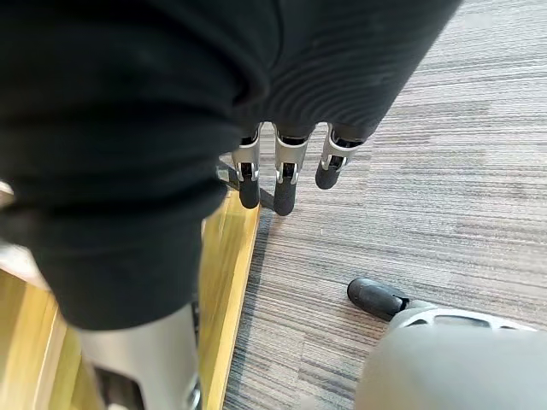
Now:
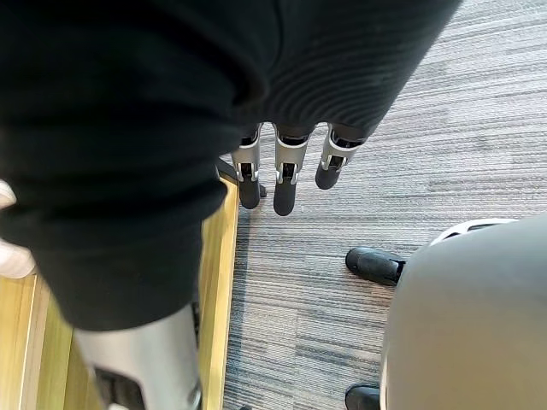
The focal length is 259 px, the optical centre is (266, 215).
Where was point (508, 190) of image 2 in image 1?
[541, 243]
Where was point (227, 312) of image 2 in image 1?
[235, 324]
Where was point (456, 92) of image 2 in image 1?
[496, 134]
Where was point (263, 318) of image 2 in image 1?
[270, 335]
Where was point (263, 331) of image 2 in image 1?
[268, 349]
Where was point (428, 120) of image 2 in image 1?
[463, 159]
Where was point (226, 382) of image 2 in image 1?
[227, 393]
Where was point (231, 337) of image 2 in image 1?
[236, 350]
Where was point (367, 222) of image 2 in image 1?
[386, 255]
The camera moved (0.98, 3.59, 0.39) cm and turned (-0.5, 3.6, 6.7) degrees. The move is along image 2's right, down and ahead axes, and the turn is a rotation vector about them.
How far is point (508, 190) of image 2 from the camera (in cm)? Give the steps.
Same point in image 1: (541, 243)
Lens distortion: small
With the camera's turn undone = (541, 243) rotated by (0.5, -3.6, -6.7) degrees = (510, 210)
Disparity in y = 210 − 190 = 20 px
Pixels from centre = 210 − 215 = -5 px
Depth = (focal length × move down − pixels from centre × move ahead) / disparity = (259 × 3.59 − (-5) × 0.39) / 20 = (929.81 − (-1.95)) / 20 = 931.76 / 20 = 46.6 cm
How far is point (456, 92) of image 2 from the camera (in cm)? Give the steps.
Same point in image 1: (496, 134)
Lens distortion: small
With the camera's turn undone = (496, 134) rotated by (0.5, -3.6, -6.7) degrees = (459, 111)
Disparity in y = 111 − 92 = 19 px
Pixels from centre = 111 − 215 = -104 px
Depth = (focal length × move down − pixels from centre × move ahead) / disparity = (259 × 3.59 − (-104) × 0.39) / 19 = (929.81 − (-40.56)) / 19 = 970.37 / 19 = 51.1 cm
